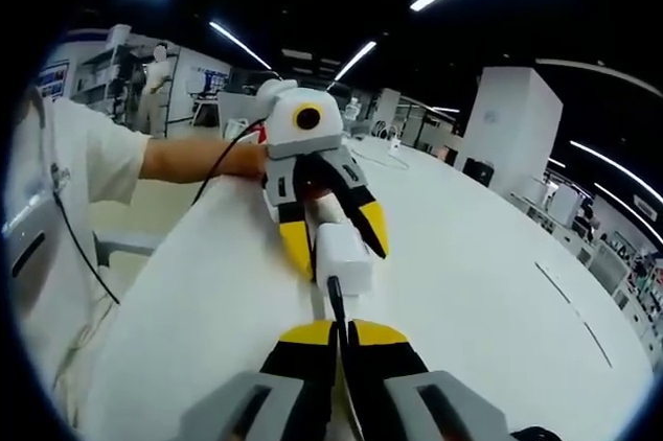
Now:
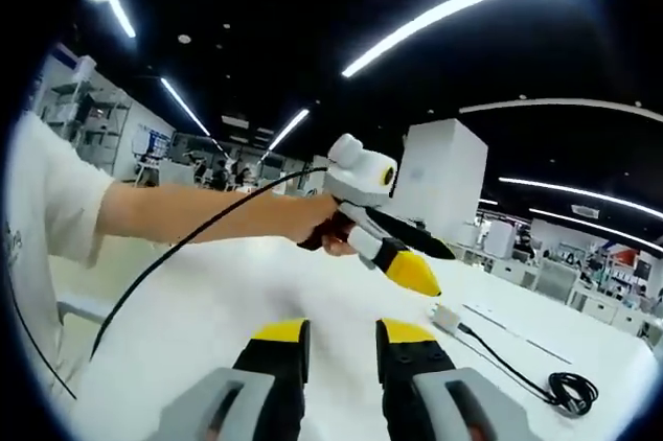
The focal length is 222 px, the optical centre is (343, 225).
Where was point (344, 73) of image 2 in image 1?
[413, 7]
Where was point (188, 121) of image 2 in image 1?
[246, 58]
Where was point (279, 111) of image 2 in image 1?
[344, 44]
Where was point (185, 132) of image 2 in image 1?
[244, 67]
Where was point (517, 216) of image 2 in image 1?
[582, 187]
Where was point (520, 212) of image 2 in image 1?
[585, 183]
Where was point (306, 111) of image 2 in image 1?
[374, 43]
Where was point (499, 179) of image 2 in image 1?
[570, 142]
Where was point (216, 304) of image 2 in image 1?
hidden
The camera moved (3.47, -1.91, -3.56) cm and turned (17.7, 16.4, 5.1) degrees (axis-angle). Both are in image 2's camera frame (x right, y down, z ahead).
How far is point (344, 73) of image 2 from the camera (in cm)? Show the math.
Match in image 1: (413, 7)
Lens distortion: too large to triangulate
Depth by eye ≈ 232.8 cm
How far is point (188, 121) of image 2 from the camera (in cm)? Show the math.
Match in image 1: (246, 58)
Lens distortion: too large to triangulate
Depth by eye ≈ 446.0 cm
